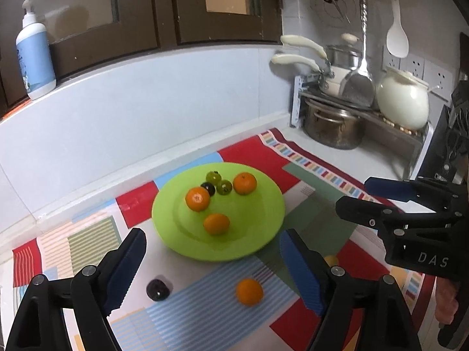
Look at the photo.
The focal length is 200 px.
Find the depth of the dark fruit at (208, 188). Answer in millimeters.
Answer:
Approx. 345 mm
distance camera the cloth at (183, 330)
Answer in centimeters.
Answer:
Approx. 18.2 cm
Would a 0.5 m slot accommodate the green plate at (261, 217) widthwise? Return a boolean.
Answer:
True
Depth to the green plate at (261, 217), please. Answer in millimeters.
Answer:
Approx. 301 mm
